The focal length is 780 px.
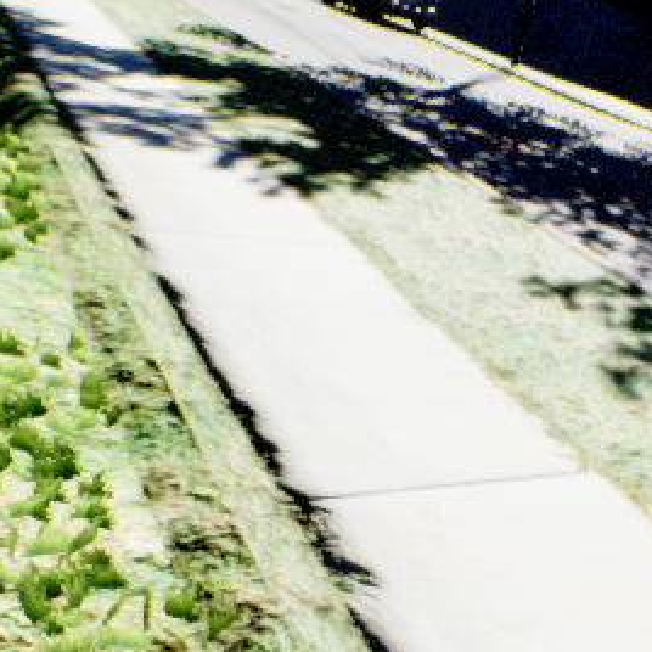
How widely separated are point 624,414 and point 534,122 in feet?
35.2

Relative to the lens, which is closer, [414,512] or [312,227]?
[414,512]

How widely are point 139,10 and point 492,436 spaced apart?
10920 millimetres

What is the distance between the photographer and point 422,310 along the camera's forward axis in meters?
3.90

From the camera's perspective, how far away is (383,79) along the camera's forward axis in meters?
13.3

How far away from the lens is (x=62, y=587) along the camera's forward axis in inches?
76.1

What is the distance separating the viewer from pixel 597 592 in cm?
206

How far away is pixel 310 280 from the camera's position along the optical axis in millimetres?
3964

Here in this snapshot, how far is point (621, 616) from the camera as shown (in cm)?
197

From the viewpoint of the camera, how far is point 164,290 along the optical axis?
11.5 ft

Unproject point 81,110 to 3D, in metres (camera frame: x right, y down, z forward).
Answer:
(-1.59, -1.40, 6.13)

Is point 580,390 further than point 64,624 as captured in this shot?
Yes

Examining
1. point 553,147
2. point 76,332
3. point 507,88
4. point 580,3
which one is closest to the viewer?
point 76,332

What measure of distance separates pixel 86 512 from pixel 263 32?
14.0 metres

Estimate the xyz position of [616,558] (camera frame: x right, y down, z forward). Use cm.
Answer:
(90, 71, 222)

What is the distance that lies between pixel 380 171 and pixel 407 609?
16.5 ft

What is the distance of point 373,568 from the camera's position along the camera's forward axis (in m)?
2.03

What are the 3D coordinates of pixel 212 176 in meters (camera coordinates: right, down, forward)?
(-0.65, -0.88, 5.33)

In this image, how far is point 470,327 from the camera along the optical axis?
3.80 m

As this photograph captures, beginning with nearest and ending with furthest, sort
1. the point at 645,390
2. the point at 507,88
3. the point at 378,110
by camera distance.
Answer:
the point at 645,390
the point at 378,110
the point at 507,88

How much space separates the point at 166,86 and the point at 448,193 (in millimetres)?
2834

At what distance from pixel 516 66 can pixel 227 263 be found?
2123 cm

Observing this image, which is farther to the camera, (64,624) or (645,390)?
(645,390)
